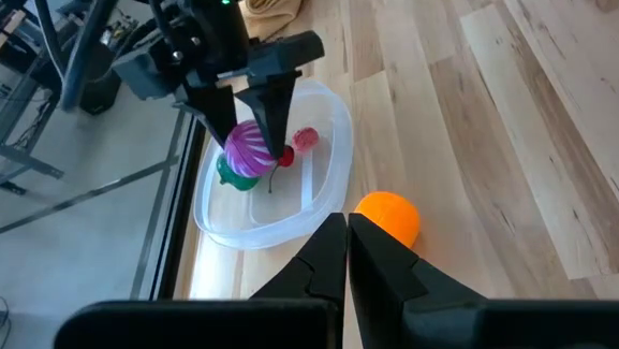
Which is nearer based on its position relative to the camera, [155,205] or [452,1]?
[452,1]

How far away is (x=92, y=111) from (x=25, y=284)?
59.15 inches

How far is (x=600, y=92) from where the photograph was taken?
0.248m

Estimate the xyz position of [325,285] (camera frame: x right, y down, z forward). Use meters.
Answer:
(0.003, 0.020, 0.062)

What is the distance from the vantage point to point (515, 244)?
0.234 m

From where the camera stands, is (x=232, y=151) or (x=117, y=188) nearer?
(x=232, y=151)

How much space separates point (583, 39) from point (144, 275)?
6.618 feet

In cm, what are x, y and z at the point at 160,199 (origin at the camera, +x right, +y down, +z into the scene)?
(-88.8, 14.7, 209.5)

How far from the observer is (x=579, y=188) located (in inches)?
8.98

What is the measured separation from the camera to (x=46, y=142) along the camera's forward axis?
3.484 metres

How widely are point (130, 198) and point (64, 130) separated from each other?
5.739 ft

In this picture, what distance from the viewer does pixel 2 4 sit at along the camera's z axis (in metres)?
2.942

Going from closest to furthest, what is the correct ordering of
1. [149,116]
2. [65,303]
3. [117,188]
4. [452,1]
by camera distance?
1. [452,1]
2. [65,303]
3. [117,188]
4. [149,116]

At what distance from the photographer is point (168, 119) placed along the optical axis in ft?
8.212

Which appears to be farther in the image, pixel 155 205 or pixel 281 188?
pixel 155 205

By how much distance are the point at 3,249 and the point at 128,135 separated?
1404 millimetres

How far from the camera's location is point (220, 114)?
1.137 feet

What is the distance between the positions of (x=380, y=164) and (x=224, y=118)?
0.530 feet

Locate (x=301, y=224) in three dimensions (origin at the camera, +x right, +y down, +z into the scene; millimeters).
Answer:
(-7, 48, 333)

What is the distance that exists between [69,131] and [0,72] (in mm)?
665

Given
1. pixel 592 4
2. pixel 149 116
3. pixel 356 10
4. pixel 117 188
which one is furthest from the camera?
pixel 149 116

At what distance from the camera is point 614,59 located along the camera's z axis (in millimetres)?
253

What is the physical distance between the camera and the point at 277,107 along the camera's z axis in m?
0.319
